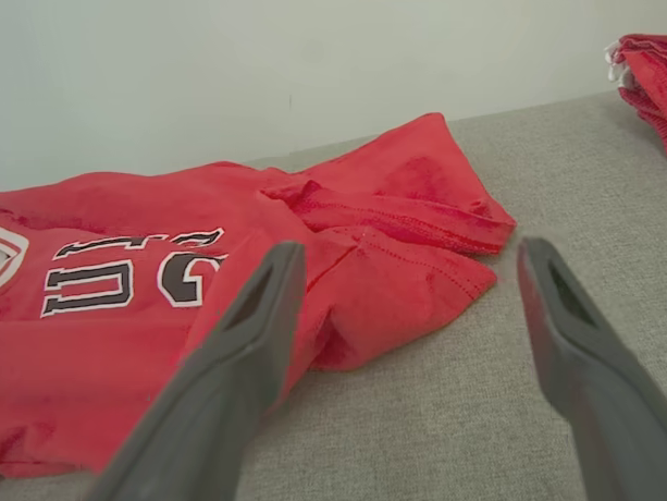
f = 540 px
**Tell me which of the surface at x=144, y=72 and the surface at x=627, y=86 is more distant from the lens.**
surface at x=144, y=72

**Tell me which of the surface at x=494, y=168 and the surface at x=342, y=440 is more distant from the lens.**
surface at x=494, y=168

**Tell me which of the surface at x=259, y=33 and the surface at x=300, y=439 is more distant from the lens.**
surface at x=259, y=33

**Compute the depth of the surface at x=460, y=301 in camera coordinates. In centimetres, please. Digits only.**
24.6

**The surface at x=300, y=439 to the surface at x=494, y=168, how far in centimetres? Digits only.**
22.2

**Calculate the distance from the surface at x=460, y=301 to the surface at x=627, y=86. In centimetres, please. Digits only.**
21.9

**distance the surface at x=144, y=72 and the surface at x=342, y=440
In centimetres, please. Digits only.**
54.0

